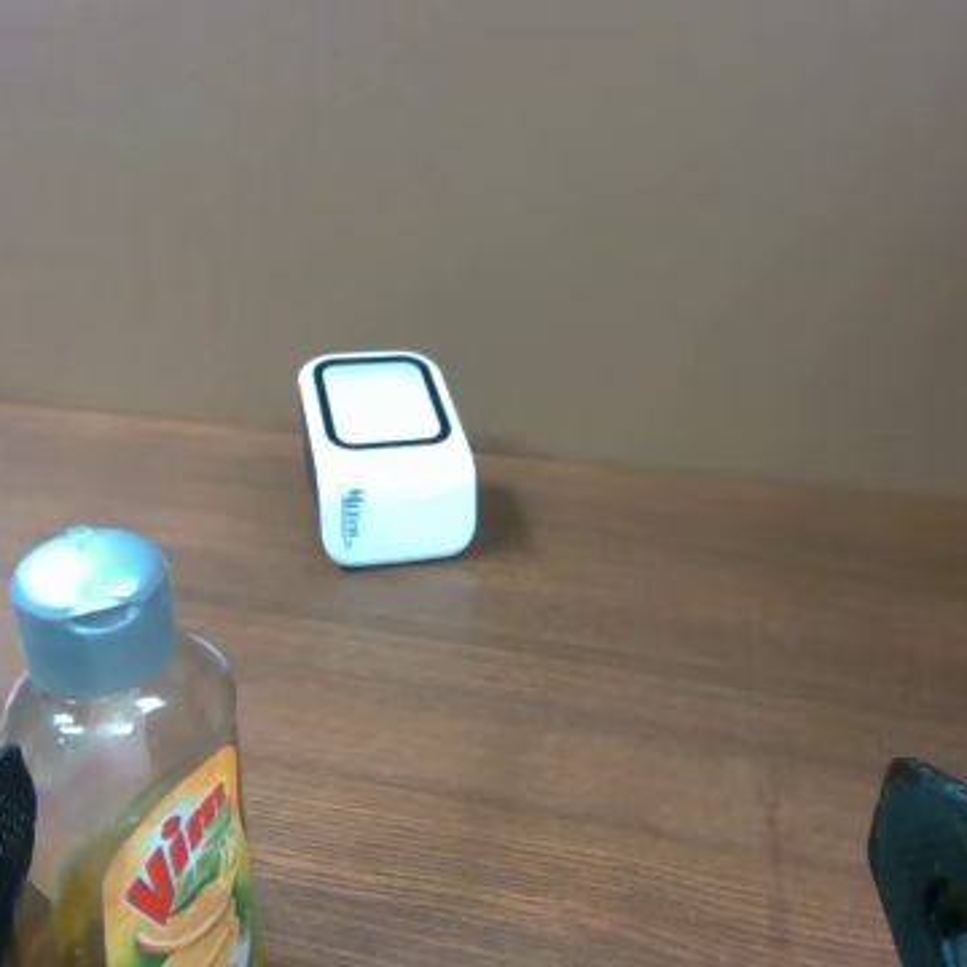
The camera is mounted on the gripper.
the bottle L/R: Left.
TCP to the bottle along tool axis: 7.6 cm.
